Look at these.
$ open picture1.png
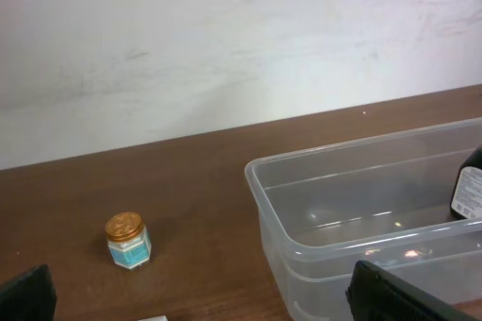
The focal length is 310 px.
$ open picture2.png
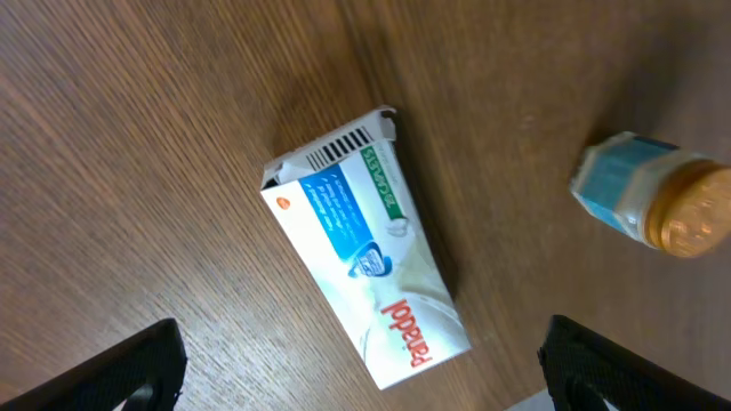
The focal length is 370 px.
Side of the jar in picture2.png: right.
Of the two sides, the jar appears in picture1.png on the left.
